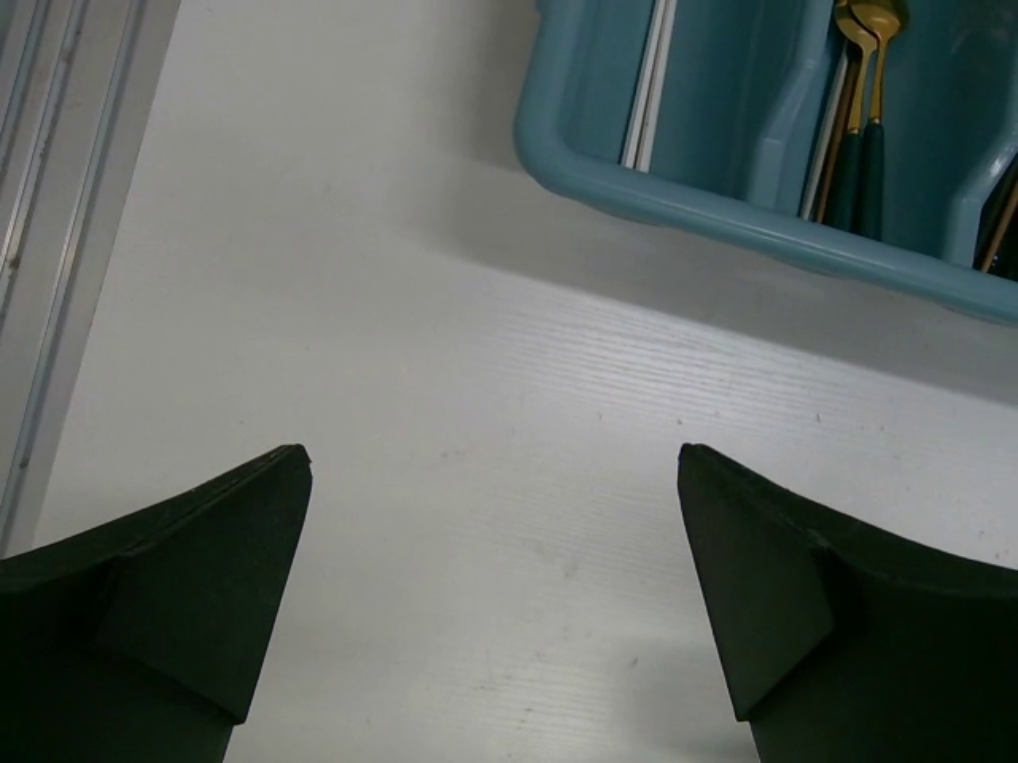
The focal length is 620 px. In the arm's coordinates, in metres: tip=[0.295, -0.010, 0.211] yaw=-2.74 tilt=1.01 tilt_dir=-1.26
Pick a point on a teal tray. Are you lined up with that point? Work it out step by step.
Teal tray: at (743, 99)
Going straight down, the gripper lands at: (454, 462)
Offset right in the image ≈ 0.158 m
Offset up in the image ≈ 0.201 m
Image right, in the arm's axes = (cos(yaw), sin(yaw)) = (cos(-2.74), sin(-2.74)) = (-0.920, -0.391)
Image up, in the arm's axes = (-sin(yaw), cos(yaw)) = (0.391, -0.920)
Move = offset right × image right + offset up × image up = 0.158 × (-0.920, -0.391) + 0.201 × (0.391, -0.920) = (-0.067, -0.247) m
Target = tip + move = (0.295, -0.010) + (-0.067, -0.247) = (0.228, -0.257) m
Distance to move = √((-0.067)² + (-0.247)²) = 0.256 m
Lined up (within 0.02 m)? 0.256 ≥ 0.02, so no
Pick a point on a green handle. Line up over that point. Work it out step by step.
Green handle: at (870, 178)
Going straight down, the gripper lands at: (454, 462)
Offset right in the image ≈ 0.248 m
Offset up in the image ≈ 0.167 m
Image right, in the arm's axes = (cos(yaw), sin(yaw)) = (cos(-2.74), sin(-2.74)) = (-0.920, -0.391)
Image up, in the arm's axes = (-sin(yaw), cos(yaw)) = (0.391, -0.920)
Move = offset right × image right + offset up × image up = 0.248 × (-0.920, -0.391) + 0.167 × (0.391, -0.920) = (-0.163, -0.251) m
Target = tip + move = (0.295, -0.010) + (-0.163, -0.251) = (0.132, -0.261) m
Distance to move = √((-0.163)² + (-0.251)²) = 0.299 m
Lined up already (within 0.02 m)? 0.299 ≥ 0.02, so no
